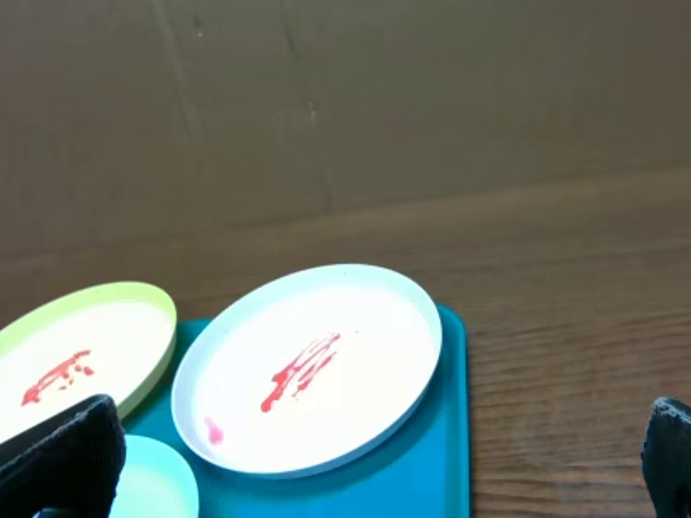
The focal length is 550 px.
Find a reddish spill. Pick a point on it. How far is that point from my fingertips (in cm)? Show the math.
Where the fingertips would meet: at (378, 427), depth ≈ 9.5 cm
Reddish spill: at (311, 357), depth ≈ 38.8 cm
Forward = object depth - fingertip depth = 38.8 - 9.5 = 29.3 cm
Right of the fingertips ≈ -4.8 cm
Down from the fingertips ≈ 5.8 cm
Straight-line distance = sqrt(forward^2 + right^2 + down^2) = sqrt(29.3^2 + (-4.8)^2 + 5.8^2) = 30.3 cm
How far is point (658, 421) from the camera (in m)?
0.091
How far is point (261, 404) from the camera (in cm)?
35.9
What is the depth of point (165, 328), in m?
0.438
